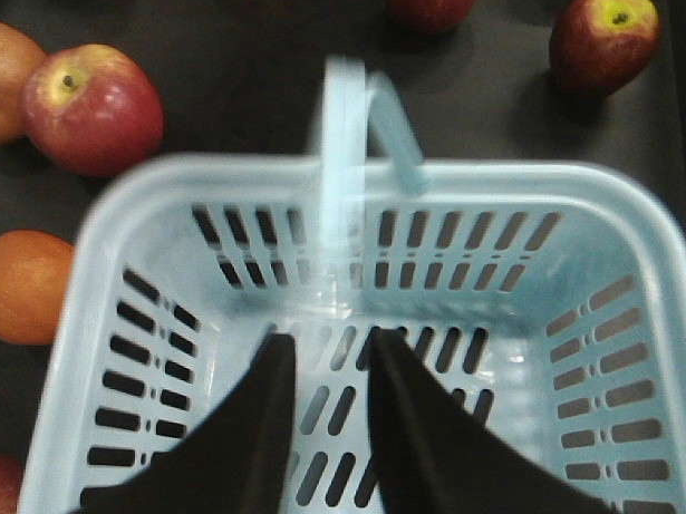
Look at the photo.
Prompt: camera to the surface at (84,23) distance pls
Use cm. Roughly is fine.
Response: Around 52 centimeters

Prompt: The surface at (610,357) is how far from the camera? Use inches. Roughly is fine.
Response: Around 11 inches

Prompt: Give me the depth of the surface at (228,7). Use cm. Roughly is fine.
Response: Around 51 centimeters

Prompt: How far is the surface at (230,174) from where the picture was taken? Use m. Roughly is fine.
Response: Around 0.27 meters

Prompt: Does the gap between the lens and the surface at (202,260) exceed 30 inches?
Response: No

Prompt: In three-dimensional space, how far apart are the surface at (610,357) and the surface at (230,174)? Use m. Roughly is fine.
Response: Around 0.21 meters

